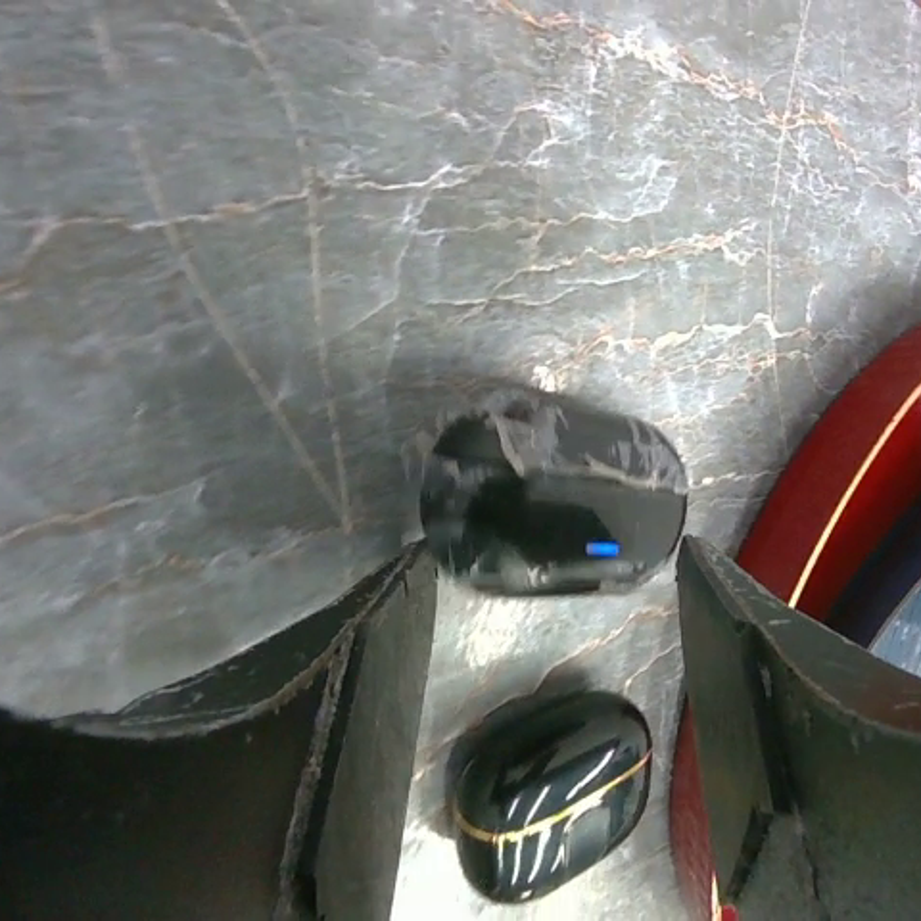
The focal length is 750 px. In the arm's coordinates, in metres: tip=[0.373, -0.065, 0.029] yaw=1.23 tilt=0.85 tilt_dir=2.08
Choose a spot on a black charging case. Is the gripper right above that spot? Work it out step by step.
Black charging case: at (551, 490)
Where the gripper would land: (557, 557)
Offset right in the picture ≈ -0.005 m
Offset up in the picture ≈ 0.016 m
Picture right, in the arm's axes = (cos(yaw), sin(yaw)) = (cos(1.23), sin(1.23)) = (0.334, 0.942)
Picture up, in the arm's axes = (-sin(yaw), cos(yaw)) = (-0.942, 0.334)
Move = offset right × picture right + offset up × picture up = -0.005 × (0.334, 0.942) + 0.016 × (-0.942, 0.334) = (-0.017, 0.001) m
Target = tip + move = (0.373, -0.065) + (-0.017, 0.001) = (0.356, -0.064) m
Distance to move = √((-0.017)² + 0.001²) = 0.017 m
Lined up (within 0.02 m)? 0.017 < 0.02, so yes
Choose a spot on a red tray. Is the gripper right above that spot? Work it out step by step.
Red tray: at (843, 461)
Where the gripper would land: (557, 557)
Offset right in the picture ≈ 0.100 m
Offset up in the picture ≈ 0.002 m
Picture right, in the arm's axes = (cos(yaw), sin(yaw)) = (cos(1.23), sin(1.23)) = (0.334, 0.942)
Picture up, in the arm's axes = (-sin(yaw), cos(yaw)) = (-0.942, 0.334)
Move = offset right × picture right + offset up × picture up = 0.100 × (0.334, 0.942) + 0.002 × (-0.942, 0.334) = (0.032, 0.095) m
Target = tip + move = (0.373, -0.065) + (0.032, 0.095) = (0.405, 0.030) m
Distance to move = √(0.032² + 0.095²) = 0.100 m
Lined up (within 0.02 m)? 0.100 ≥ 0.02, so no
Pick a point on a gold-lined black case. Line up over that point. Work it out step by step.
Gold-lined black case: at (551, 791)
Where the gripper would land: (557, 557)
Offset right in the picture ≈ 0.000 m
Offset up in the picture ≈ -0.057 m
Picture right, in the arm's axes = (cos(yaw), sin(yaw)) = (cos(1.23), sin(1.23)) = (0.334, 0.942)
Picture up, in the arm's axes = (-sin(yaw), cos(yaw)) = (-0.942, 0.334)
Move = offset right × picture right + offset up × picture up = 0.000 × (0.334, 0.942) + (-0.057) × (-0.942, 0.334) = (0.054, -0.019) m
Target = tip + move = (0.373, -0.065) + (0.054, -0.019) = (0.427, -0.084) m
Distance to move = √(0.054² + (-0.019)²) = 0.057 m
Lined up to begin with (within 0.02 m)? 0.057 ≥ 0.02, so no
